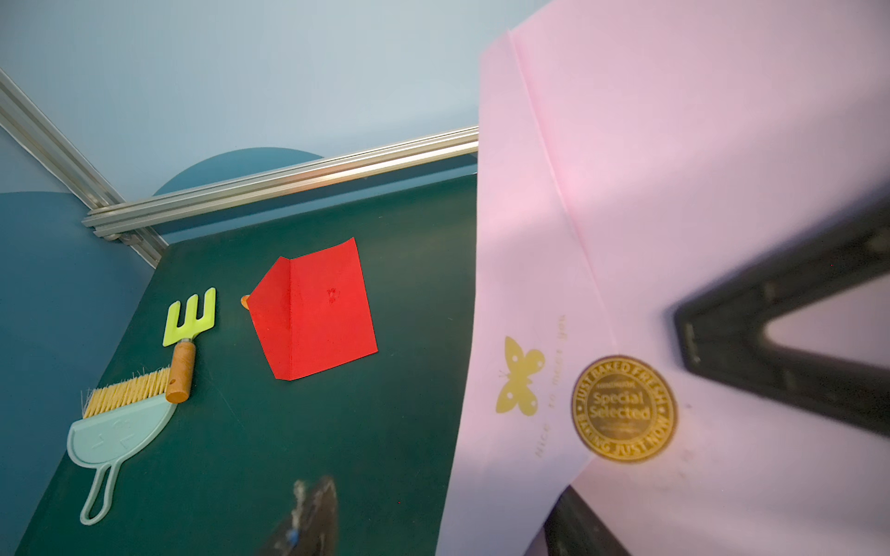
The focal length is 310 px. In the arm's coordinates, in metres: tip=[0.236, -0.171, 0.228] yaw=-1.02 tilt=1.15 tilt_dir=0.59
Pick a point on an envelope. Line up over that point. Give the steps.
Envelope: at (684, 130)
Spot straight below the gripper: (445, 494)
Error right in the picture ≈ 0.071 m
Error up in the picture ≈ 0.064 m
Picture right, in the arm's axes = (cos(yaw), sin(yaw)) = (cos(-1.02), sin(-1.02)) = (0.523, -0.852)
Picture up, in the arm's axes = (-sin(yaw), cos(yaw)) = (0.852, 0.523)
Move = error right * picture right + error up * picture up = 0.071 * (0.523, -0.852) + 0.064 * (0.852, 0.523) = (0.092, -0.027) m
New position = tip + move = (0.236, -0.171) + (0.092, -0.027) = (0.328, -0.198) m
Length of the move = sqrt(0.092^2 + (-0.027)^2) = 0.096 m
Lined up to begin with (within 0.02 m)? 0.096 >= 0.02, so no
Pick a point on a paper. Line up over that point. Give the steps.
Paper: at (307, 304)
Spot straight below the gripper: (445, 494)
Error right in the picture ≈ -0.208 m
Error up in the picture ≈ 0.256 m
Picture right, in the arm's axes = (cos(yaw), sin(yaw)) = (cos(-1.02), sin(-1.02)) = (0.523, -0.852)
Picture up, in the arm's axes = (-sin(yaw), cos(yaw)) = (0.852, 0.523)
Move = error right * picture right + error up * picture up = -0.208 * (0.523, -0.852) + 0.256 * (0.852, 0.523) = (0.109, 0.311) m
New position = tip + move = (0.236, -0.171) + (0.109, 0.311) = (0.345, 0.140) m
Length of the move = sqrt(0.109^2 + 0.311^2) = 0.330 m
Lined up to begin with (within 0.02 m)? 0.330 >= 0.02, so no
